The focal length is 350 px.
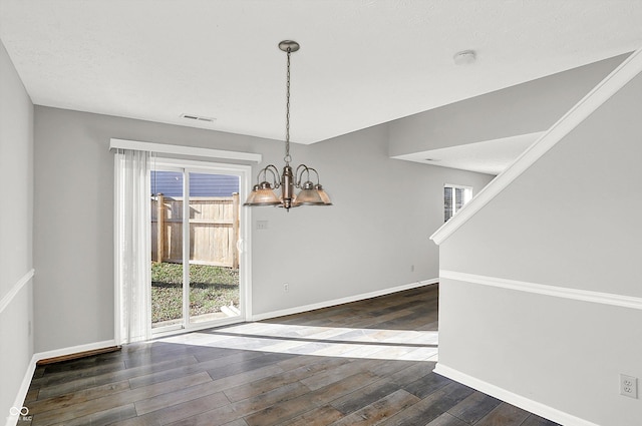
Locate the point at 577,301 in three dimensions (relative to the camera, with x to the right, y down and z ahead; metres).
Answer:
(1.74, 0.60, 2.35)

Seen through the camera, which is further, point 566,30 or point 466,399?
point 466,399

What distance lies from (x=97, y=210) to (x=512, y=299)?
400cm

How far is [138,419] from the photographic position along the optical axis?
2.47 meters

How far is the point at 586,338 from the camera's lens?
7.59ft

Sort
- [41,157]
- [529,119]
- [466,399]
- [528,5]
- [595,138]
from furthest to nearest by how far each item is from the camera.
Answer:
[529,119] → [41,157] → [466,399] → [595,138] → [528,5]

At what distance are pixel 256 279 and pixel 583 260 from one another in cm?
356

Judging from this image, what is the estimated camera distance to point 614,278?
2193 millimetres

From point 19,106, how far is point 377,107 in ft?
9.75

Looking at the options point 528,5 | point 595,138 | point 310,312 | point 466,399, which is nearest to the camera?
point 528,5

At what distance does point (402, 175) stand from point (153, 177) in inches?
166

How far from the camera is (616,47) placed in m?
2.22

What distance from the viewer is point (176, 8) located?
177 centimetres

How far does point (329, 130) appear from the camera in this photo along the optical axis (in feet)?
14.1

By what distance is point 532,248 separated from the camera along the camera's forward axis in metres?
2.58

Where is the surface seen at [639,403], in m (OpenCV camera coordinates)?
(1.92, 1.15, 2.09)

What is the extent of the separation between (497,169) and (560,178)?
5283 mm

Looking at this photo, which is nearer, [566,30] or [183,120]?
[566,30]

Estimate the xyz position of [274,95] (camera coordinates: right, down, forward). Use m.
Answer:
(-0.42, -1.05, 3.10)

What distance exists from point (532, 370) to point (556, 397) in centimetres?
21

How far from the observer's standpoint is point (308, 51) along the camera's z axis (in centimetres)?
226

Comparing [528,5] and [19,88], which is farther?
[19,88]

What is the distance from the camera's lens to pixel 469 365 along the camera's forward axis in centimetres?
296
